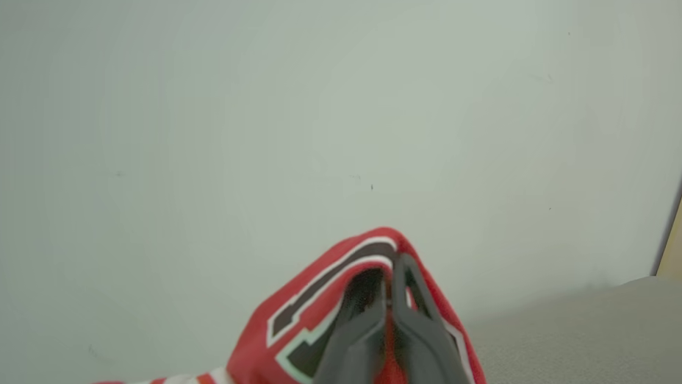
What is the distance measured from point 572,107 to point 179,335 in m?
0.98

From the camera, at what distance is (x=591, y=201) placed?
0.99m

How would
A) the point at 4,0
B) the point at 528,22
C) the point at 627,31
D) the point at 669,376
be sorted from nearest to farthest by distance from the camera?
the point at 4,0 → the point at 669,376 → the point at 528,22 → the point at 627,31

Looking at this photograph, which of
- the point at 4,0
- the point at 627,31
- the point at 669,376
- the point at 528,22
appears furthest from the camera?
the point at 627,31

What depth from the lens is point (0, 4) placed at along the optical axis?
40.2 cm

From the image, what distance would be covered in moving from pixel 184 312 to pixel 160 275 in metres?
0.07

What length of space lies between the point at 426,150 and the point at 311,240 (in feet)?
0.91

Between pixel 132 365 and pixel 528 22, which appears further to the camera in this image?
pixel 528 22

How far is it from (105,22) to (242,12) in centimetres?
15.6

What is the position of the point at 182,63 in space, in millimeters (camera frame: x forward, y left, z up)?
(486, 196, 158)

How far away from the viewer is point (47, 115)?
43.4cm

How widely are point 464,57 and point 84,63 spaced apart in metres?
0.58

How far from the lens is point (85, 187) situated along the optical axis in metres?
0.46

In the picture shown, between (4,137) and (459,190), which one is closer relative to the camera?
(4,137)

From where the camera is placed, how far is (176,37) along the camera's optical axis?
480mm

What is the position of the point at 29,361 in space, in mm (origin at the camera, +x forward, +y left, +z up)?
(453, 394, -213)

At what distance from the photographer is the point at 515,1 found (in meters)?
0.72

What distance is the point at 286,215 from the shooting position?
0.58 m

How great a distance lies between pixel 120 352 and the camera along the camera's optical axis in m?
0.50

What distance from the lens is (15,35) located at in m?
0.41

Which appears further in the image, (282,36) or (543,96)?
(543,96)

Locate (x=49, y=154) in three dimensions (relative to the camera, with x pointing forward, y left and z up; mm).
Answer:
(439, 331, 42)

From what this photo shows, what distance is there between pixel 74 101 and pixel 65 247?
17.3 cm
